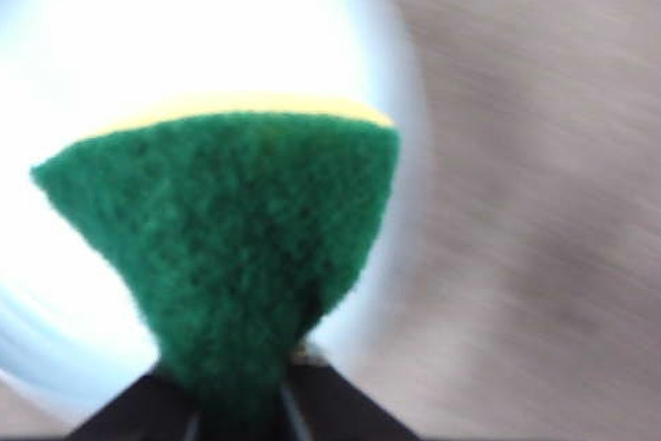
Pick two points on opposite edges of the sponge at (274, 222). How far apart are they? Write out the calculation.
Real span: about 5.0 cm
Edge pixels: (142, 313), (397, 138)
Span in pixels = sqrt((397 - 142)^2 + (313 - 138)^2) = 309 px
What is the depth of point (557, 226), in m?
0.270
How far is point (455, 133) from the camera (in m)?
0.297
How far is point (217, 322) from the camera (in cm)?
9.1
